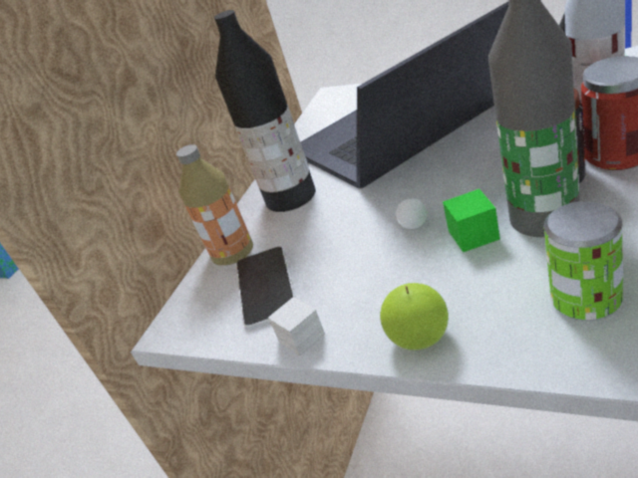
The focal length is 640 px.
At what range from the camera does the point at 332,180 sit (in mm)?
1073

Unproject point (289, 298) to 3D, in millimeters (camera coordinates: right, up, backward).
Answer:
(-39, -78, -848)

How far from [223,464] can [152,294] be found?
0.39 metres

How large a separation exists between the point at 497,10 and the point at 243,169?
0.55 meters

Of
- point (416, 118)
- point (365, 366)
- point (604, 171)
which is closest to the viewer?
point (365, 366)

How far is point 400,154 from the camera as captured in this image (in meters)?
1.03

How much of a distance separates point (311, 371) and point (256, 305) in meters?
0.14

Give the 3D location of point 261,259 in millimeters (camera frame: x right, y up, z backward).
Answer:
(-83, -30, -936)

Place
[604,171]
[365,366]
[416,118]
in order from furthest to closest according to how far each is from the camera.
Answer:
1. [416,118]
2. [604,171]
3. [365,366]

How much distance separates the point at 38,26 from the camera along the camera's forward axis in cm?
81.0

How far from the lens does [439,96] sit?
990 mm

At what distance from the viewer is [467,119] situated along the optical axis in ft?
3.60

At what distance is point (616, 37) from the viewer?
88.1 centimetres

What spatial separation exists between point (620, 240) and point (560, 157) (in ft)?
0.48

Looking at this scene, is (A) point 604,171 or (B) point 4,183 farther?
(A) point 604,171

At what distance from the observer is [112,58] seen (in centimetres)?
92.6

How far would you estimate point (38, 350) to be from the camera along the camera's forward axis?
2503 millimetres

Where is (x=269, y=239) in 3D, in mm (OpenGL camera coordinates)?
(-76, -1, -986)

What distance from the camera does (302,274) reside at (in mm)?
895

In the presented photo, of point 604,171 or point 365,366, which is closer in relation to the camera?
point 365,366

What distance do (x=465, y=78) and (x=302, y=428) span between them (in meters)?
0.87

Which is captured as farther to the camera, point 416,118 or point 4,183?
point 416,118

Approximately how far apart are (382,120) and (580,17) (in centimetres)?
29.8
